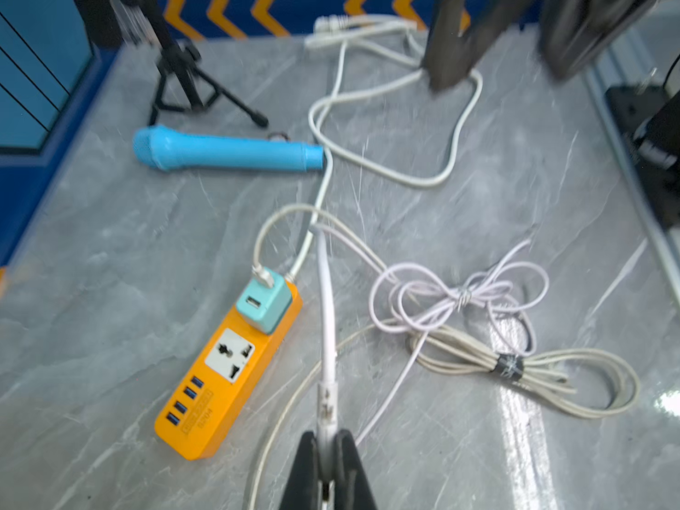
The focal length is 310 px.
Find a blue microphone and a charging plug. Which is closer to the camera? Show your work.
Blue microphone: at (164, 148), depth: about 37.3 cm
Charging plug: at (262, 304), depth: about 24.2 cm
Comparison: 24.2 < 37.3
Answer: charging plug
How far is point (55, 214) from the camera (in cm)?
39.6
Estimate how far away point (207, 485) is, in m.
0.261
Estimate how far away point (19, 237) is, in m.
0.403
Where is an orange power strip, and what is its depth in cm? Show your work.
Location: (198, 415)
Edge pixels: (203, 348), (256, 382)
Size in the image = sqrt((256 - 203)^2 + (382 - 348)^2) = 63 px
Actual size: about 5.5 cm
Depth = focal length * actual size / size in the image = 310 * 5.5 / 63 = 27.1 cm
